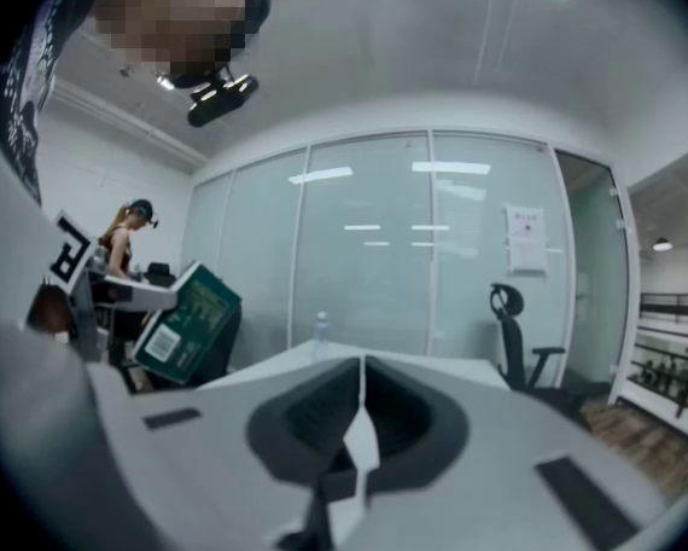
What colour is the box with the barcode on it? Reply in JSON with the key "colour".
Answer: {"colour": "green"}
Say the depth of the spot at (377, 261). Report lengths in m. Number only.
Answer: 1.26
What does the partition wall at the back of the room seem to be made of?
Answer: It seems to be made of glass panels set in light-coloured frames.
The small bottle at (322, 324) and the spot at (263, 325): which is further from the camera?
Answer: spot at (263, 325)
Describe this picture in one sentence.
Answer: A wide-angle view from a gripper shows its dark jaws in an office, with a person wearing a cap at the left, a tilted box, a clear bottle on a white table, a black chair and a frosted partition behind.
